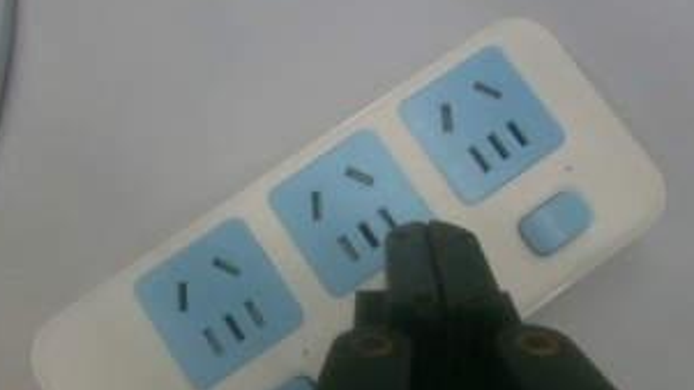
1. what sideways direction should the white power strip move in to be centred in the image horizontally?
Left.
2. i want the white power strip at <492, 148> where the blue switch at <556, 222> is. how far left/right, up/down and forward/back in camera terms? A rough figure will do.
Right: 16 millimeters, then down: 20 millimeters, then back: 3 millimeters.
